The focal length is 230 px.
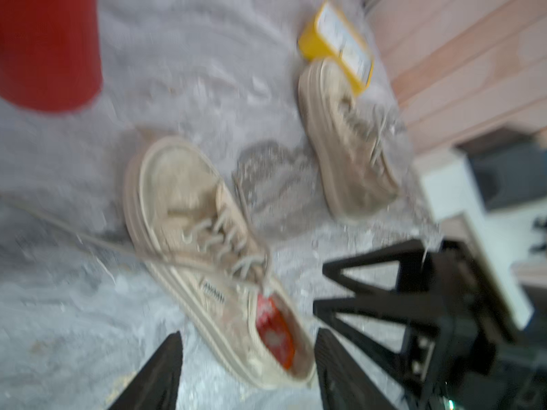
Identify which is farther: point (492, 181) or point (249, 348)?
point (249, 348)

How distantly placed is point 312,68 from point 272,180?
178mm

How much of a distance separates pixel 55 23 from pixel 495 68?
72.6cm

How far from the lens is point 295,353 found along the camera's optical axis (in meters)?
0.199

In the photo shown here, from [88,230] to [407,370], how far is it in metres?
0.260

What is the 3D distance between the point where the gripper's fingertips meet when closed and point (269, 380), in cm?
12.5

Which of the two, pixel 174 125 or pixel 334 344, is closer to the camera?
pixel 334 344

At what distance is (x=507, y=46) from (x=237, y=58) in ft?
1.804

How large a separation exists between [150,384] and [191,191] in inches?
6.19

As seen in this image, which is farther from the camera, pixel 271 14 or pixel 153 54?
pixel 271 14

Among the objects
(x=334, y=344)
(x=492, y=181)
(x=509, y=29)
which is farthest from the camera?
(x=509, y=29)

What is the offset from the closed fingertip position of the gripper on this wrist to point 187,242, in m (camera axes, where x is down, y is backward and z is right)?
(-0.023, -0.091, -0.062)

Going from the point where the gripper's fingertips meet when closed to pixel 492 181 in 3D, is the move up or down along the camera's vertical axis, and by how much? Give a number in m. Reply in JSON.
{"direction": "up", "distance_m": 0.062}

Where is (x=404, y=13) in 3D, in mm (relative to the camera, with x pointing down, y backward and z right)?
(-432, -599, 310)

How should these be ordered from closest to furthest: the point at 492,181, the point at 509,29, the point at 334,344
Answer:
1. the point at 334,344
2. the point at 492,181
3. the point at 509,29

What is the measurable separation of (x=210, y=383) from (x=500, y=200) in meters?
0.253

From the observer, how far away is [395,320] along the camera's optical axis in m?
0.149

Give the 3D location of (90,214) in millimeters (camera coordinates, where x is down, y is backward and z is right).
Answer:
(8, -187, -163)

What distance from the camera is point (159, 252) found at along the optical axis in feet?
0.577

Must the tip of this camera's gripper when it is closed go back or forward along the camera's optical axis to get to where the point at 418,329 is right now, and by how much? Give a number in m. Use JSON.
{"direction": "forward", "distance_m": 0.049}

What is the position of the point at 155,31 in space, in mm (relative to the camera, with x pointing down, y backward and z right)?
(-191, -261, -140)

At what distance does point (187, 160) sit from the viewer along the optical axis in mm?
203

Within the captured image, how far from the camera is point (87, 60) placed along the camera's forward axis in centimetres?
16.6

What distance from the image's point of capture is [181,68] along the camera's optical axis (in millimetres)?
270

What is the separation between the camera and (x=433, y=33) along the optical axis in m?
0.576

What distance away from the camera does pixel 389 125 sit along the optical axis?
0.543 meters

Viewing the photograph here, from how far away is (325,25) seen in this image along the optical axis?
40.2 cm
